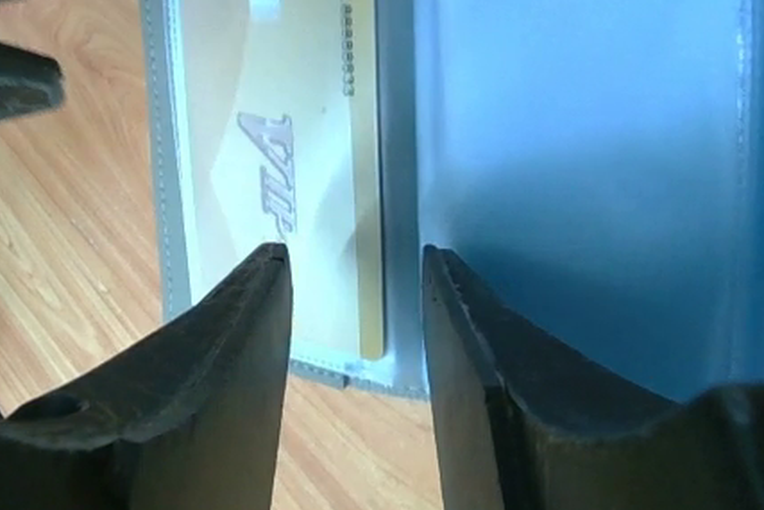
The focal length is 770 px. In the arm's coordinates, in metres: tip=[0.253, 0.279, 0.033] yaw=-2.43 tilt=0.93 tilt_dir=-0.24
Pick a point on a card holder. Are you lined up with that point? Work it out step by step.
Card holder: pixel (657, 13)
Where the gripper would land if lowered straight down: (362, 253)
Error right in the image ≈ 0.058 m
Error up in the image ≈ 0.046 m
Image right, in the arm's axes = (cos(yaw), sin(yaw)) = (cos(-2.43), sin(-2.43)) = (-0.757, -0.653)
Image up, in the arm's axes = (-sin(yaw), cos(yaw)) = (0.653, -0.757)
Move = error right × image right + error up × image up = 0.058 × (-0.757, -0.653) + 0.046 × (0.653, -0.757) = (-0.014, -0.073) m
New position = tip + move = (0.253, 0.279) + (-0.014, -0.073) = (0.239, 0.206) m
Length of the move = √((-0.014)² + (-0.073)²) = 0.074 m
Lined up (within 0.02 m)? 0.074 ≥ 0.02, so no
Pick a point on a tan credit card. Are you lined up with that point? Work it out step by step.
Tan credit card: pixel (278, 144)
Where the gripper would land if lowered straight down: (362, 253)
Error right in the image ≈ -0.022 m
Error up in the image ≈ 0.022 m
Image right, in the arm's axes = (cos(yaw), sin(yaw)) = (cos(-2.43), sin(-2.43)) = (-0.757, -0.653)
Image up, in the arm's axes = (-sin(yaw), cos(yaw)) = (0.653, -0.757)
Move = error right × image right + error up × image up = -0.022 × (-0.757, -0.653) + 0.022 × (0.653, -0.757) = (0.031, -0.002) m
New position = tip + move = (0.253, 0.279) + (0.031, -0.002) = (0.284, 0.277) m
Length of the move = √(0.031² + (-0.002)²) = 0.031 m
Lined up (within 0.02 m)? 0.031 ≥ 0.02, so no
